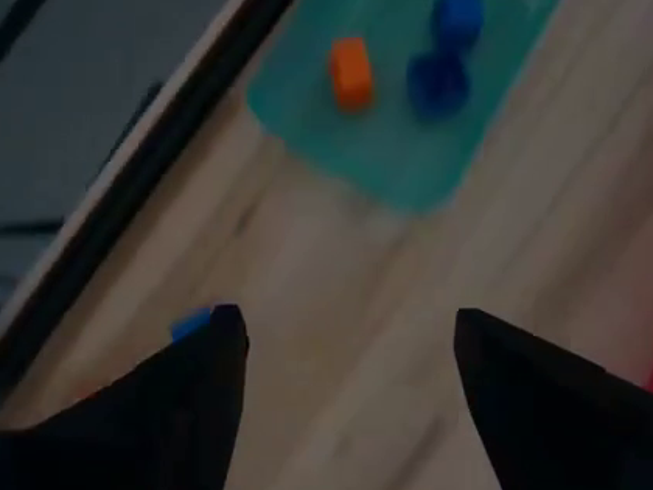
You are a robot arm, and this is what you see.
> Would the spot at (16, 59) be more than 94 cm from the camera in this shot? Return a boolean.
true
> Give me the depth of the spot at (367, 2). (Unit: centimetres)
34.7
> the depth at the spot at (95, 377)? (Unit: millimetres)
337
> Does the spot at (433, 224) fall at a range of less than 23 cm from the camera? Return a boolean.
false
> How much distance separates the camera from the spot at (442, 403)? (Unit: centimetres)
31.2
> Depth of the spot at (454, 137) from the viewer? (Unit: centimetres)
33.0
